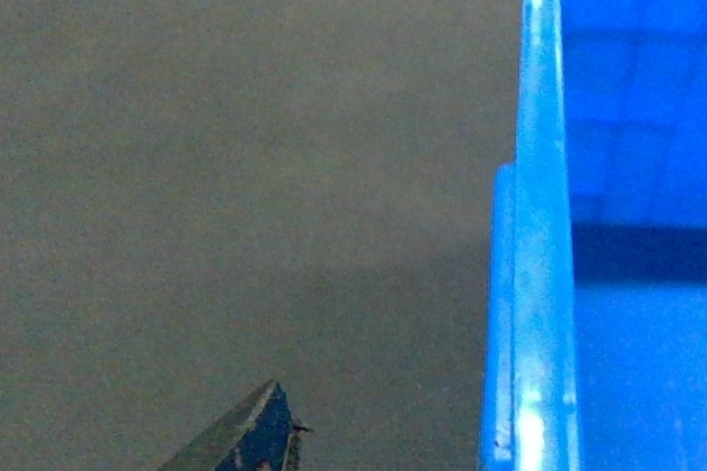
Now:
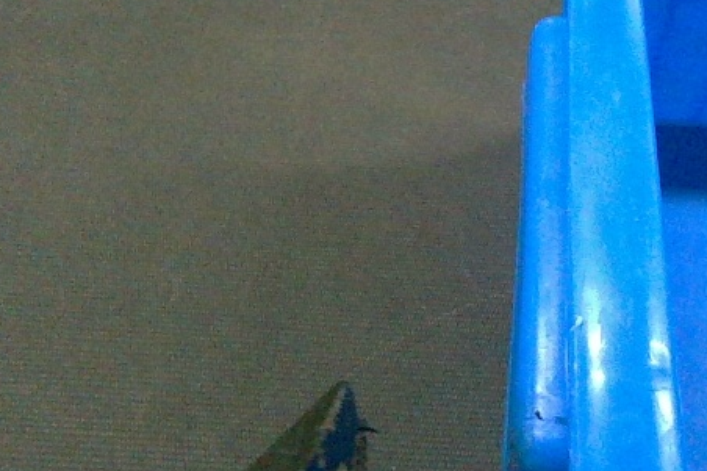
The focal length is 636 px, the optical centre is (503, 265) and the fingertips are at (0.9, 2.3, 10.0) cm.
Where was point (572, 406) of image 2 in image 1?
[514, 436]
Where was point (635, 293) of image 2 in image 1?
[553, 360]
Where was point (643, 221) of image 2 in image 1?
[561, 313]
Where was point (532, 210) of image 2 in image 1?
[494, 305]
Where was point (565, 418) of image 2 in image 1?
[511, 445]
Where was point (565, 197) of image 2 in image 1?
[513, 297]
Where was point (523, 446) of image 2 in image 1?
[487, 466]
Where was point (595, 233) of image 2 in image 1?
[529, 322]
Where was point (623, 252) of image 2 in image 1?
[546, 335]
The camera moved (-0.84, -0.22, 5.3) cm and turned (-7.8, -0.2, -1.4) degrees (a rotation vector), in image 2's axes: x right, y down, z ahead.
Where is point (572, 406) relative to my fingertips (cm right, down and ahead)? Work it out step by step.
Same point in image 1: (514, 436)
Lens distortion: small
With the camera's turn undone = (514, 436) rotated by (7.8, 0.2, 1.4) degrees = (513, 346)
Disparity in y = 346 - 406 = -60 px
Pixels from centre = 346 - 265 = 81 px
Depth = (focal length × move down - pixels from centre × move ahead) / disparity = (636 × (-0.22) - 81 × 5.3) / (-60) = (-139.92 - 429.3) / (-60) = -569.22 / (-60) = 9.5 cm
Right of the camera = (x - centre x) × depth / focal length = (572 - 503) × 9.5 / 636 = 1.0 cm
Down from the camera = (y - centre y) × depth / focal length = (406 - 265) × 9.5 / 636 = 2.1 cm
From the fingertips = (right, down, depth) - fingertips = (1.0, 2.1, 9.5) - (0.9, 2.3, 10.0) = (0.1, -0.2, -0.5) cm
Between the fingers? yes
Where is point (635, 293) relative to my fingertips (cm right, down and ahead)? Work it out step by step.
Same point in image 1: (553, 360)
Lens distortion: small
With the camera's turn undone = (553, 360) rotated by (7.8, 0.2, 1.4) degrees = (553, 274)
Disparity in x = 553 - 635 = -82 px
Pixels from centre = 553 - 503 = 50 px
Depth = (focal length × move right - pixels from centre × move ahead) / disparity = (636 × (-0.84) - 50 × 5.3) / (-82) = (-534.24 - 265) / (-82) = -799.24 / (-82) = 9.7 cm
Right of the camera = (x - centre x) × depth / focal length = (635 - 503) × 9.7 / 636 = 2.0 cm
Down from the camera = (y - centre y) × depth / focal length = (293 - 265) × 9.7 / 636 = 0.4 cm
From the fingertips = (right, down, depth) - fingertips = (2.0, 0.4, 9.7) - (0.9, 2.3, 10.0) = (1.1, -1.9, -0.3) cm
Between the fingers? maybe
